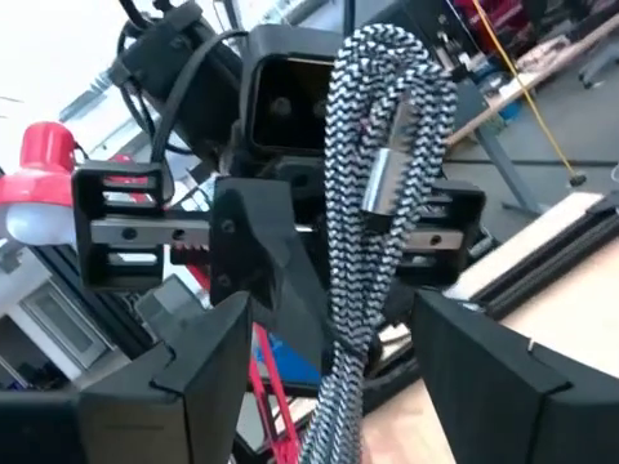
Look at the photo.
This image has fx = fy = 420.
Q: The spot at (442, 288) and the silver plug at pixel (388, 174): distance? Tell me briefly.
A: They're about 5.2 in apart.
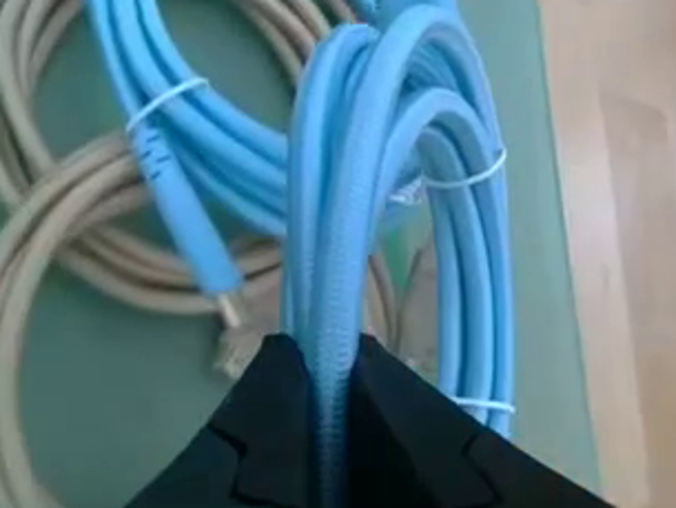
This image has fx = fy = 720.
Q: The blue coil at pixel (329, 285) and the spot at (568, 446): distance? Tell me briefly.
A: They're about 9.8 in apart.
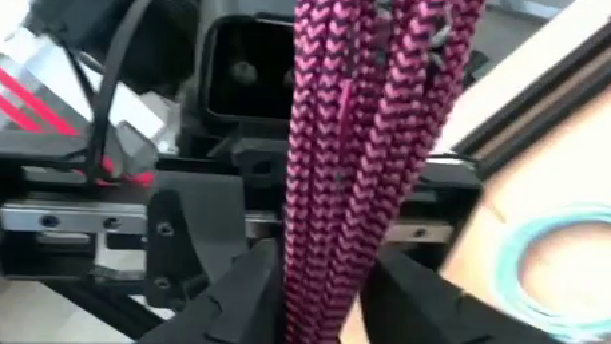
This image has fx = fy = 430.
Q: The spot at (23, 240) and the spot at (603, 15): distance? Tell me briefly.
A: They're about 26.4 in apart.
